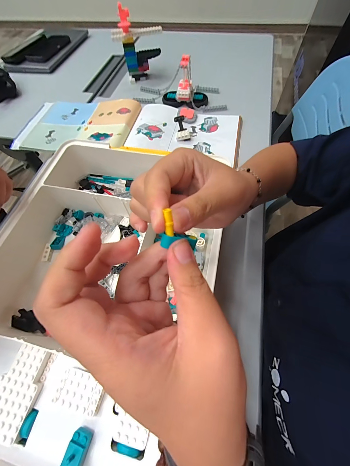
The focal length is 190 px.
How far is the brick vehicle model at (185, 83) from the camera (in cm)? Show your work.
Opposite edges: (188, 55), (188, 107)
Physical span: about 13.1 cm
Apparent span = 107 - 55 = 52 px
Distance = focal length * physical span / apparent span = 190 * 13.1 / 52 = 47.9 cm
